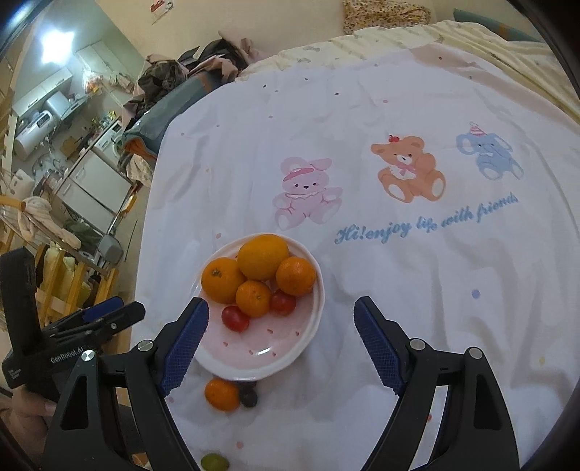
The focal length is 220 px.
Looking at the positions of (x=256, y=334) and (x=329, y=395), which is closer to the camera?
(x=329, y=395)

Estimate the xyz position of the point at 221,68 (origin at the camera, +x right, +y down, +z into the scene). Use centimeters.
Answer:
(-24.8, -71.1, 69.5)

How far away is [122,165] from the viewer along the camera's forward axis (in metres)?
0.716

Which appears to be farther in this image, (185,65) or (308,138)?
(185,65)

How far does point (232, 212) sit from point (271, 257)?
0.159 metres

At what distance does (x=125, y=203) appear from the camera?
2.091 metres

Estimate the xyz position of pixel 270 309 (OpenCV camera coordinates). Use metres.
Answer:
(-0.013, 0.082, 0.260)

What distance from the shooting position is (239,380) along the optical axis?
0.679 ft

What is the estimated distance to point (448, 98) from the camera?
300 millimetres

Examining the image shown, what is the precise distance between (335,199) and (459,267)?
191mm

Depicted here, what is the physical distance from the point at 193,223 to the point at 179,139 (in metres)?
0.249

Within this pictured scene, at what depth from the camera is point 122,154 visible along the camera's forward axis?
2.409 ft

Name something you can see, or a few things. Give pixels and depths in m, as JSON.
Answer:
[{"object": "tangerine", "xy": [221, 394], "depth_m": 0.203}]

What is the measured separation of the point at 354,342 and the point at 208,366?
0.171 meters

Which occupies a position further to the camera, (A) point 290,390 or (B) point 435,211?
(B) point 435,211

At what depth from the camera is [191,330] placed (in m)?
0.093

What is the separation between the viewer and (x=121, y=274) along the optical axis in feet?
4.706

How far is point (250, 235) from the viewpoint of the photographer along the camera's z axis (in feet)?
1.057
